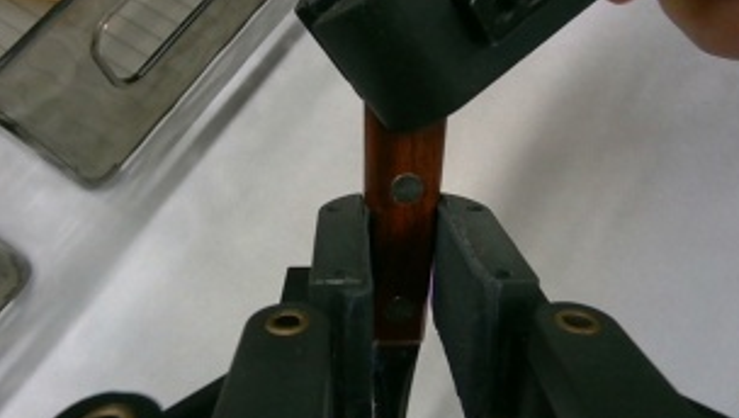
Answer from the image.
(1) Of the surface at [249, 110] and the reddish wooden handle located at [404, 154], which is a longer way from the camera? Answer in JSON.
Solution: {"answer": "surface at [249, 110]"}
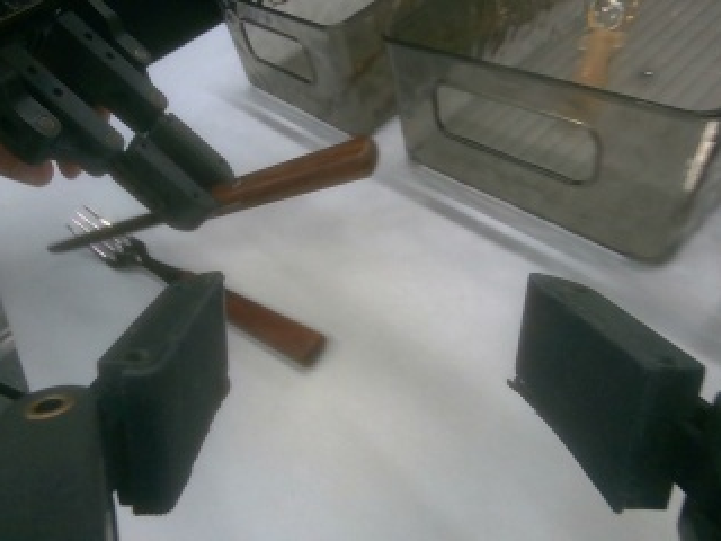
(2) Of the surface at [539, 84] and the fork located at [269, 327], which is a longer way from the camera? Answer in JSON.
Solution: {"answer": "fork located at [269, 327]"}
